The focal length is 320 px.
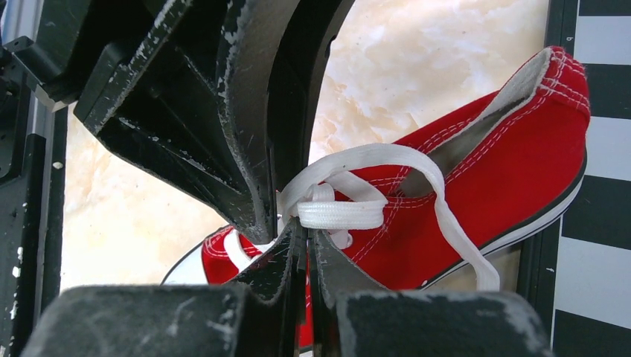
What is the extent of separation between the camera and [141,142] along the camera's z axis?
105 millimetres

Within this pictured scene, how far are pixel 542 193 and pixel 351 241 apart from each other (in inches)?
3.49

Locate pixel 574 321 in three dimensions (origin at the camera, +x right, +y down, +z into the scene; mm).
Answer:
(120, 65, 147)

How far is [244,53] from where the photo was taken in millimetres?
68

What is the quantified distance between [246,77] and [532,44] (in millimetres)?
235

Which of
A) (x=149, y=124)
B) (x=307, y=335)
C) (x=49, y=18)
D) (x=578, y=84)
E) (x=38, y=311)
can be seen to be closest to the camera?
(x=49, y=18)

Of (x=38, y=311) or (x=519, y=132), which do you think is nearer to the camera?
(x=519, y=132)

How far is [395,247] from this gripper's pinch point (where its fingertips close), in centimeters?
4.6

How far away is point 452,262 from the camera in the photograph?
14.8cm

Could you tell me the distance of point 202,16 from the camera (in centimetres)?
7.3

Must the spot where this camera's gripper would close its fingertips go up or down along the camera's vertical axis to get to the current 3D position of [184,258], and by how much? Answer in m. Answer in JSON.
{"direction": "down", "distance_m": 0.028}

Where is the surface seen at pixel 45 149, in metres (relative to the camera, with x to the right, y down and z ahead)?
(-0.287, -0.033, 0.337)

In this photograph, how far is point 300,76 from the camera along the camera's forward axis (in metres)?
0.113

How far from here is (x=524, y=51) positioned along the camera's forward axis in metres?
0.222

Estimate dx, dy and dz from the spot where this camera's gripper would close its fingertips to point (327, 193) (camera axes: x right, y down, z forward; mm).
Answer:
(9, -15, -13)

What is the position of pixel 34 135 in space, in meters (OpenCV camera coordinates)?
(-0.296, -0.048, 0.335)

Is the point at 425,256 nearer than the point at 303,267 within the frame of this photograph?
No

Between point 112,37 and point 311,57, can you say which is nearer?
point 112,37

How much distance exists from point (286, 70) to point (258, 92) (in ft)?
0.110

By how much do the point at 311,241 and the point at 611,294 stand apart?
146 millimetres

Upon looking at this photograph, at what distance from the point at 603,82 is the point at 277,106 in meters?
0.190

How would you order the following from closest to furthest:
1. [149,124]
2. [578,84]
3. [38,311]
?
[149,124] → [578,84] → [38,311]

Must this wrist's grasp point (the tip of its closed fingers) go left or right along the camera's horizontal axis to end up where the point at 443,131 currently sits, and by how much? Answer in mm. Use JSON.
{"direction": "right", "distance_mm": 60}

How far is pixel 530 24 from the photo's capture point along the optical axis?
0.228 m

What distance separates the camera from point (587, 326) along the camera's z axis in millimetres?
146

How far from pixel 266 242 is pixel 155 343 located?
110 mm

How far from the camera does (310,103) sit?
0.120 metres
